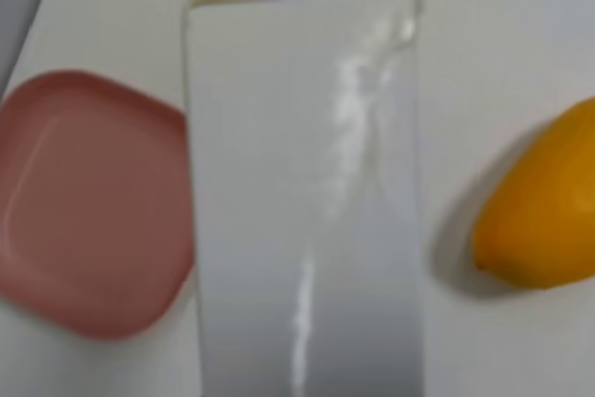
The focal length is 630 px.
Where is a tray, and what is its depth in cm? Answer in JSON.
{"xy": [72, 206], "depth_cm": 34.5}
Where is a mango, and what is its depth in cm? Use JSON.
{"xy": [546, 206], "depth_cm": 27.2}
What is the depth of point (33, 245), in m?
0.344
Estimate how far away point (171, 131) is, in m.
0.342
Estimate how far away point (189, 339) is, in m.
0.329
